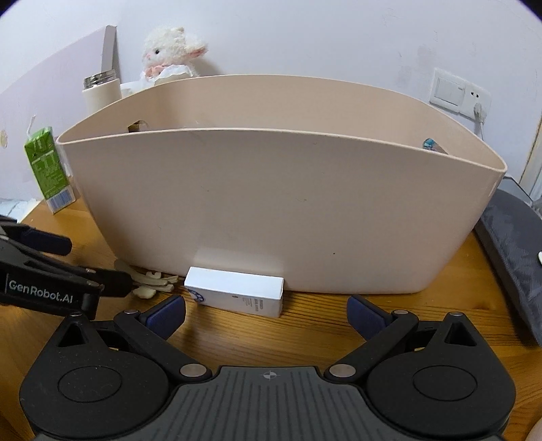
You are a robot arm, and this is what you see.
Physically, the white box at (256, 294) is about 59 mm in length.
